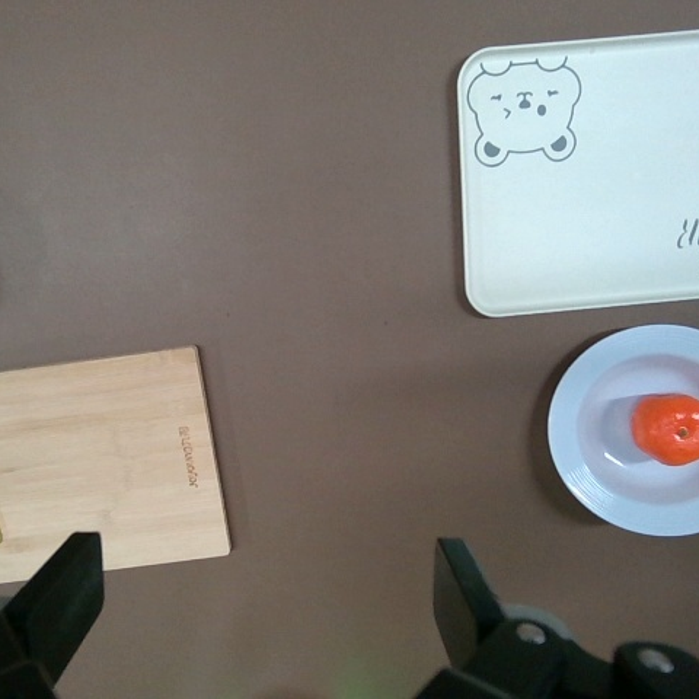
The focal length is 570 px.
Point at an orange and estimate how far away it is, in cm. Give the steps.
Location: (673, 425)
Opposite edges: (674, 393), (674, 465)
Span in pixels = 465 - 393 = 72 px
Physical span ≈ 7.4 cm
Distance = focal length * physical span / span in pixels = 570 * 7.4 / 72 = 58.6 cm
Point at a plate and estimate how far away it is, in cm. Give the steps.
Location: (644, 495)
Opposite edges: (656, 325), (656, 535)
Span in pixels = 535 - 325 = 210 px
Physical span ≈ 23.8 cm
Distance = focal length * physical span / span in pixels = 570 * 23.8 / 210 = 64.6 cm
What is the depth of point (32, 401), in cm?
59.5
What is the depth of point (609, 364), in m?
0.601
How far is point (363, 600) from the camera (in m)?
0.660
